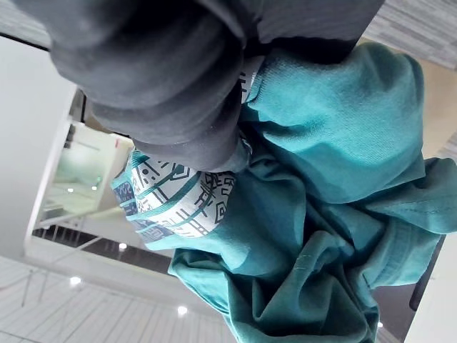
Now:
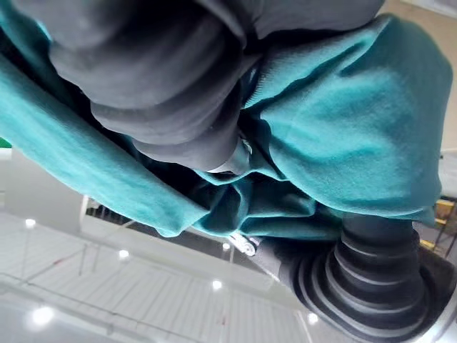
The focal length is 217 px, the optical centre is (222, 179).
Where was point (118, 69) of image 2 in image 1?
on the gripper
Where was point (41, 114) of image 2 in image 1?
out of view
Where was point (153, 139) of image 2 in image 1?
on the gripper
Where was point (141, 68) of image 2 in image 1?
on the gripper
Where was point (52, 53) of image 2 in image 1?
on the gripper
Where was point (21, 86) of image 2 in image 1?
out of view
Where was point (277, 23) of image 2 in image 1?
on the gripper
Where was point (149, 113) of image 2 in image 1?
on the gripper
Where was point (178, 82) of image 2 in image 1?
on the gripper
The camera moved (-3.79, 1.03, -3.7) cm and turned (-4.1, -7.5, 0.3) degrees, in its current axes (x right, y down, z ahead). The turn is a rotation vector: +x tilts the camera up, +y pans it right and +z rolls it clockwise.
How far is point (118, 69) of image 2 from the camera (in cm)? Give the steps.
Same point in image 1: it moves with the camera, so can't triangulate
Depth by eye ≈ 5.0 cm
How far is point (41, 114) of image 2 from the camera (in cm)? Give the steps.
Same point in image 1: out of view, so can't triangulate
Depth by eye ≈ 7.7 cm
